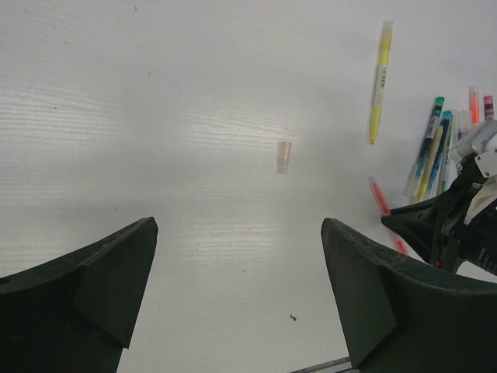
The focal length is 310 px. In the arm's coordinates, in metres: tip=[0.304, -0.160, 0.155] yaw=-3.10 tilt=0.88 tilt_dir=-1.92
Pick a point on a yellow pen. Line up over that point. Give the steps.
Yellow pen: at (387, 25)
Spot straight below the gripper: (179, 195)
Offset right in the picture ≈ 0.247 m
Offset up in the picture ≈ 0.190 m
Picture right, in the arm's axes = (cos(yaw), sin(yaw)) = (cos(-3.10), sin(-3.10)) = (-0.999, -0.042)
Picture up, in the arm's axes = (-sin(yaw), cos(yaw)) = (0.042, -0.999)
Move = offset right * picture right + offset up * picture up = 0.247 * (-0.999, -0.042) + 0.190 * (0.042, -0.999) = (-0.239, -0.200) m
New position = tip + move = (0.304, -0.160) + (-0.239, -0.200) = (0.065, -0.360) m
Distance to move = sqrt((-0.239)^2 + (-0.200)^2) = 0.312 m
Already lined up (within 0.02 m)? 0.312 >= 0.02, so no
